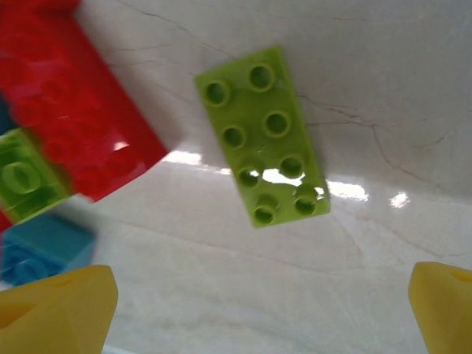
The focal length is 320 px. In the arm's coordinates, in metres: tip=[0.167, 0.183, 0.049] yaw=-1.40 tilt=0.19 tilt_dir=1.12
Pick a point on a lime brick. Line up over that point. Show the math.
Lime brick: pixel (248, 94)
Spot straight below the gripper: (273, 224)
Gap right in the image ≈ -0.009 m
Gap up in the image ≈ 0.049 m
Image right, in the arm's axes = (cos(yaw), sin(yaw)) = (cos(-1.40), sin(-1.40)) = (0.170, -0.985)
Image up, in the arm's axes = (-sin(yaw), cos(yaw)) = (0.985, 0.170)
Move = gap right × image right + gap up × image up = -0.009 × (0.170, -0.985) + 0.049 × (0.985, 0.170) = (0.047, 0.017) m
Goal = tip + move = (0.167, 0.183) + (0.047, 0.017) = (0.214, 0.200) m
Length of the move = √(0.047² + 0.017²) = 0.050 m
Lined up before the move (within 0.02 m)? 0.050 ≥ 0.02, so no
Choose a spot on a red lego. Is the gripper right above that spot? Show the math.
Red lego: pixel (62, 93)
Spot straight below the gripper: (273, 224)
Gap right in the image ≈ -0.074 m
Gap up in the image ≈ 0.050 m
Image right, in the arm's axes = (cos(yaw), sin(yaw)) = (cos(-1.40), sin(-1.40)) = (0.170, -0.985)
Image up, in the arm's axes = (-sin(yaw), cos(yaw)) = (0.985, 0.170)
Move = gap right × image right + gap up × image up = -0.074 × (0.170, -0.985) + 0.050 × (0.985, 0.170) = (0.037, 0.081) m
Goal = tip + move = (0.167, 0.183) + (0.037, 0.081) = (0.204, 0.264) m
Length of the move = √(0.037² + 0.081²) = 0.089 m
Lined up (within 0.02 m)? 0.089 ≥ 0.02, so no
